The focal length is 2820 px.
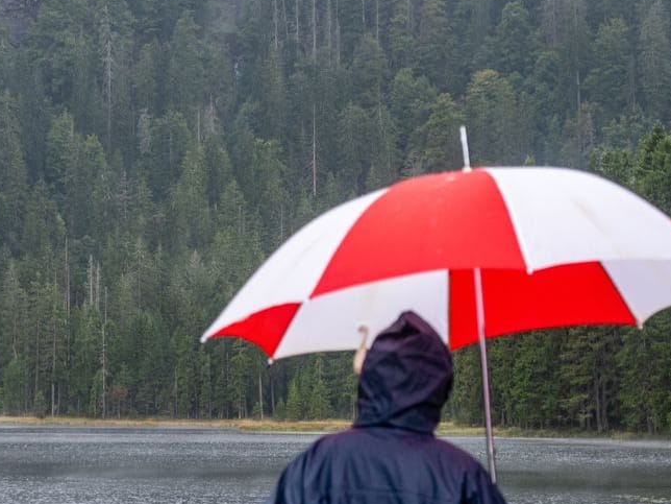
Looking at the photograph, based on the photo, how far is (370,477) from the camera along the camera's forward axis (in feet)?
36.8

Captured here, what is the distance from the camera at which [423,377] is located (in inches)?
447

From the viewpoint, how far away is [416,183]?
14307mm

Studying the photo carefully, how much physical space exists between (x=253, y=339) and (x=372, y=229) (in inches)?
81.4

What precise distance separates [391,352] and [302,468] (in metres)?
0.59

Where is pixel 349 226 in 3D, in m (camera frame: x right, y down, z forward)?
(0.07, -0.13, 14.19)

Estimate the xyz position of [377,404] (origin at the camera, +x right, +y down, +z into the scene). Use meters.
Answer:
(0.17, 0.61, 11.32)

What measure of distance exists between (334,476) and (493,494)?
0.65m

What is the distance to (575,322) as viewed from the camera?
52.1 feet

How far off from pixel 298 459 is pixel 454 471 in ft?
2.31

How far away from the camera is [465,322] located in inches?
651

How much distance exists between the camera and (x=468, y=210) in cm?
1345

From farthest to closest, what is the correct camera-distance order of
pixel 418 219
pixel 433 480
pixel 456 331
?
pixel 456 331 > pixel 418 219 > pixel 433 480

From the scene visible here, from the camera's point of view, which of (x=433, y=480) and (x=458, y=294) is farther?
(x=458, y=294)

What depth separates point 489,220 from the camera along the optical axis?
13.3 m

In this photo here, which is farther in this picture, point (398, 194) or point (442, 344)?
point (398, 194)

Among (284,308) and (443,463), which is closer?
(443,463)

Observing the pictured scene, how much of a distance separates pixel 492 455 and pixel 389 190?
67.1 inches

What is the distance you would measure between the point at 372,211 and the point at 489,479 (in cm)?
310

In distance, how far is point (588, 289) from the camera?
52.8 feet

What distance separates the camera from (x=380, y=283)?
15.5 m

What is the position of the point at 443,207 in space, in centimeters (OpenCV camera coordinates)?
(52, -21, 1351)

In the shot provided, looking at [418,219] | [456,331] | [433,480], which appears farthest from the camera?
[456,331]
